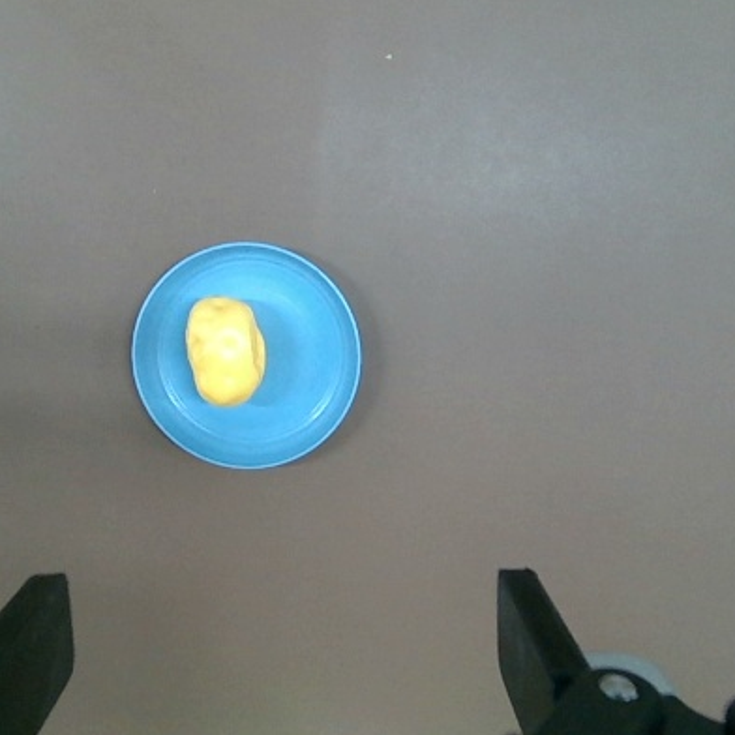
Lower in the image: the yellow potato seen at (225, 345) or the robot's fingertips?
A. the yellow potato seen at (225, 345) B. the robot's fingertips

B

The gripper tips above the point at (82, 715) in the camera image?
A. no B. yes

B

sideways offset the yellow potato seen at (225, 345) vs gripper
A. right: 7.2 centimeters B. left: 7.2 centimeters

B

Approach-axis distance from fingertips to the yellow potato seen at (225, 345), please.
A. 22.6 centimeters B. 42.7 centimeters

B

